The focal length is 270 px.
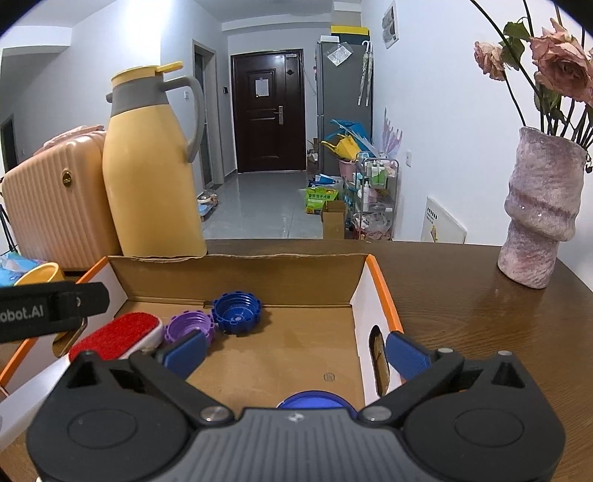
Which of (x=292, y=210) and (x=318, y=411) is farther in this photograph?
(x=292, y=210)

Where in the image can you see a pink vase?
(537, 215)

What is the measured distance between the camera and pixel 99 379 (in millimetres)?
60

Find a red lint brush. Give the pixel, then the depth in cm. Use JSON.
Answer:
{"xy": [115, 333], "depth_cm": 20.7}

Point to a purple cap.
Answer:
[187,326]

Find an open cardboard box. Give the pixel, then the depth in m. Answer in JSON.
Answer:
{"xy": [238, 273], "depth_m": 0.297}

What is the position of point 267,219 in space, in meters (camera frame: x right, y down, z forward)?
(-0.288, -0.475, 2.665)

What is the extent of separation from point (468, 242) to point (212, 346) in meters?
0.977

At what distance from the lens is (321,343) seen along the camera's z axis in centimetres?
26.6

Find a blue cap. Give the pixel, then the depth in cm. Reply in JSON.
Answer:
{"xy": [238, 311], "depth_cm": 29.2}

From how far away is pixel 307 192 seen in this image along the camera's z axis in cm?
256.0

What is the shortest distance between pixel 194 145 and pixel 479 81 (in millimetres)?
969

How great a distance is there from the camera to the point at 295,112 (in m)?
3.797

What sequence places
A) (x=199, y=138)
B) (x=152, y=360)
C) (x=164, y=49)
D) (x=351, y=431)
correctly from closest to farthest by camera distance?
(x=351, y=431)
(x=152, y=360)
(x=199, y=138)
(x=164, y=49)

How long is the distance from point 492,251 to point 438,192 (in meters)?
0.830

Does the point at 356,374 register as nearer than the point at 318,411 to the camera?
No

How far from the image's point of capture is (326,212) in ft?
6.480

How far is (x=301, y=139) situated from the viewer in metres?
4.021

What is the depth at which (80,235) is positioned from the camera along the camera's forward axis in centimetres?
34.0

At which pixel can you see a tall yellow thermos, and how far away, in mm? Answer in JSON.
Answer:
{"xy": [151, 174], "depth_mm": 311}

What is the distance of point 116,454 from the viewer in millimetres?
36

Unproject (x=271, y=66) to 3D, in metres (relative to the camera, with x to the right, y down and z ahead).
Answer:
(-0.405, -3.123, 3.431)

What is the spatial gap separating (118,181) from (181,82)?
6.21 inches
